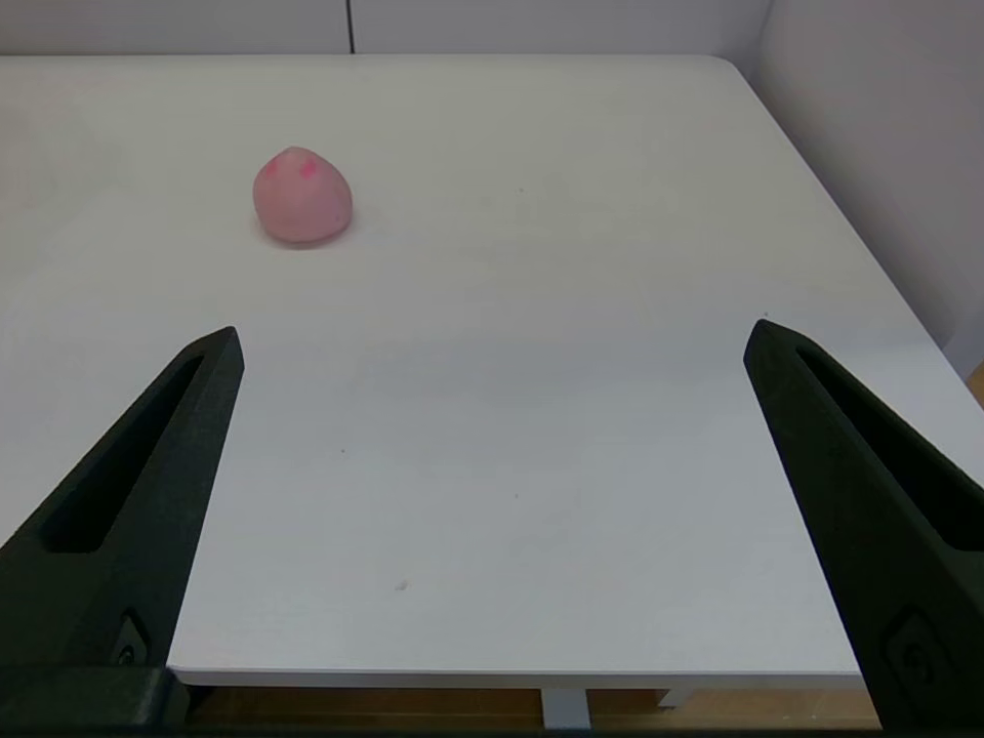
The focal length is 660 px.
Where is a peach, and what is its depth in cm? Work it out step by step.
Position in the image: (300, 195)
Endpoints: (293, 146), (311, 244)
Size in the image = √((311 - 293)² + (244 - 146)²) = 100 px
Physical size ≈ 6.3 cm
Depth = focal length × physical size / size in the image = 660 × 6.3 / 100 = 41.6 cm
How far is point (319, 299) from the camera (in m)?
0.396
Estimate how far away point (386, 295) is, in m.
0.399
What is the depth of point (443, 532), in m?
0.286
